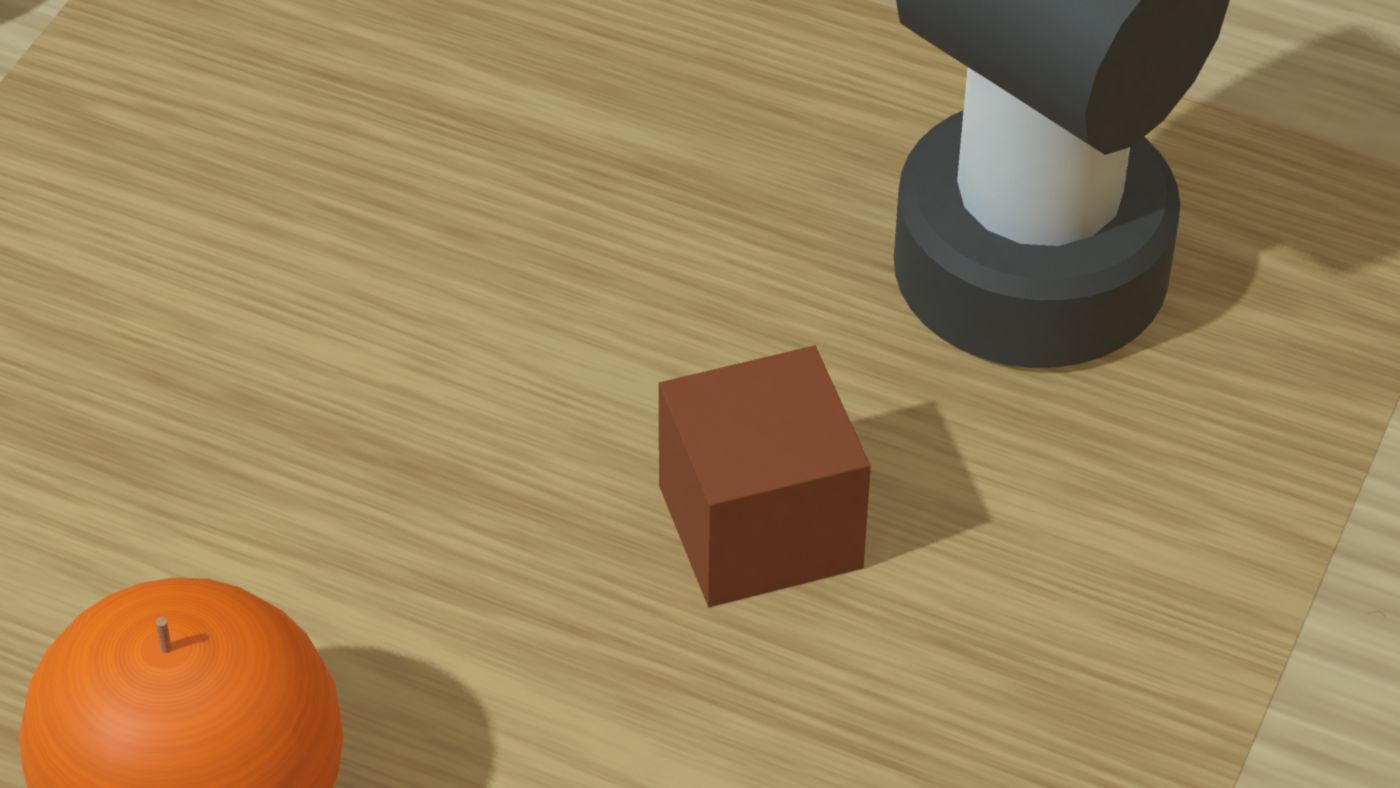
(1) Based on this photo, what's the distance between the block located at column 763, row 475 and the point at column 1374, row 725 (inches)?
Solution: Approx. 6.5 inches.
(2) Tell me how far into the scene the block located at column 763, row 475 sits, measured from the camera. Report lengths in inches.
Solution: Approx. 34.0 inches.
(3) From this vantage point, how far off is the point at column 1082, row 733 (inches)?
Solution: Approx. 34.1 inches.
(4) From where the camera sits, does the point at column 973, row 155 lie nearer than the point at column 201, row 662? (Y/N)
Solution: N.
(5) Depth reading at the point at column 958, row 394 (inches)?
Solution: Approx. 36.9 inches.
